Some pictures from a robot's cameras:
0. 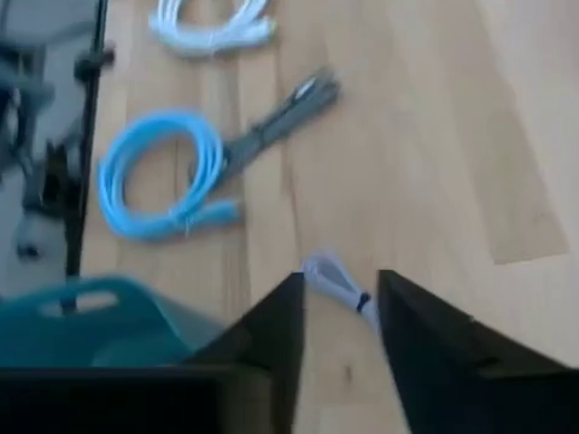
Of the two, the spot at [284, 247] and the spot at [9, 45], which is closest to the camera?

The spot at [284, 247].

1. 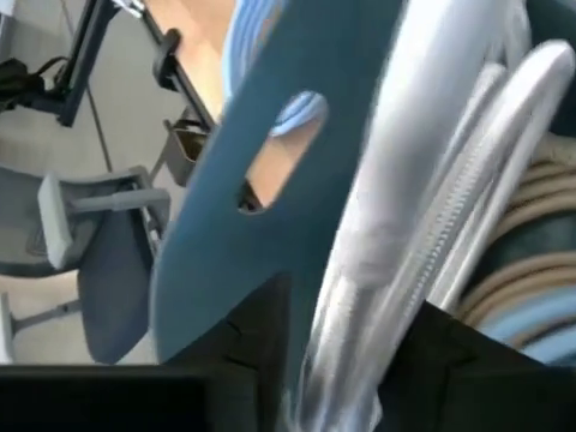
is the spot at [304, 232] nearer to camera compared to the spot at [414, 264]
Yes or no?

No.

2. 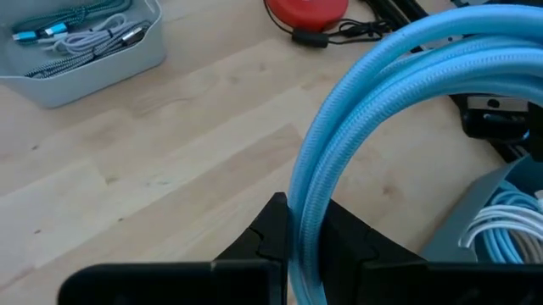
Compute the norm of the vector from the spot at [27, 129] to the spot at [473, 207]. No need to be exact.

~58 cm.

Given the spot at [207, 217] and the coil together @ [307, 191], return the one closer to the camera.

The coil together @ [307, 191].

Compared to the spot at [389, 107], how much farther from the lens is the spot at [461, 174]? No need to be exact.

~36 cm.

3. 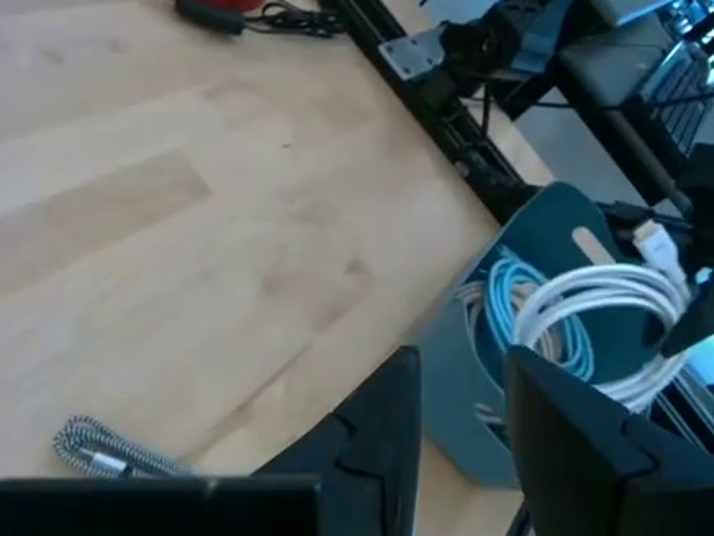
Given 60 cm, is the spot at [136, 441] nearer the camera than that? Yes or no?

Yes.

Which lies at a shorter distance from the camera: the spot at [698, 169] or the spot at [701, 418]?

The spot at [698, 169].

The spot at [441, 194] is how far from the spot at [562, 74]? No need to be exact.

~39 cm.

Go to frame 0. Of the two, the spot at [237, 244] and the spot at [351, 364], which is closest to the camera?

The spot at [351, 364].

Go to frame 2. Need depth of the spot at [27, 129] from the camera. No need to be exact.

~34 cm.

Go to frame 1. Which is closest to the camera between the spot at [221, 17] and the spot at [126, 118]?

The spot at [221, 17].

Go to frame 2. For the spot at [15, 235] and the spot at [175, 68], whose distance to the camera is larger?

The spot at [175, 68].

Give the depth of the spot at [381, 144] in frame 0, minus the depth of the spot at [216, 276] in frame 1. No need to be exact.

16 cm.

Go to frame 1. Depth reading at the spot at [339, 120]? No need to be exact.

~16 cm.

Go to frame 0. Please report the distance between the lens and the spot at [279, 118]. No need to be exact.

~36 cm.

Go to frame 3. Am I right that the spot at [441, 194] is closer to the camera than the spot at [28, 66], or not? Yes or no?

No.

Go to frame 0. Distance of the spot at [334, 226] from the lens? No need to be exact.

~32 cm.

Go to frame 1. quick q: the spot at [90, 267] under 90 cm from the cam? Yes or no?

No.

